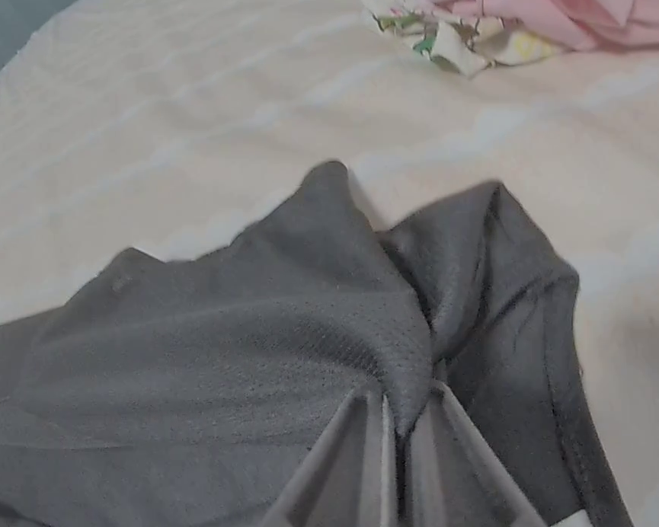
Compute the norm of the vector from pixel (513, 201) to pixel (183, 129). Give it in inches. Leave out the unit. 8.7
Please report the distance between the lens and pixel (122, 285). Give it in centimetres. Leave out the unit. 18.5
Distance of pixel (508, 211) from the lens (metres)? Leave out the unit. 0.125
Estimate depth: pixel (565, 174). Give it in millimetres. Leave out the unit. 131
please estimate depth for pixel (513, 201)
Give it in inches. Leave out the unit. 5.0
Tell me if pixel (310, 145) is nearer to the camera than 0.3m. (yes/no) Yes.
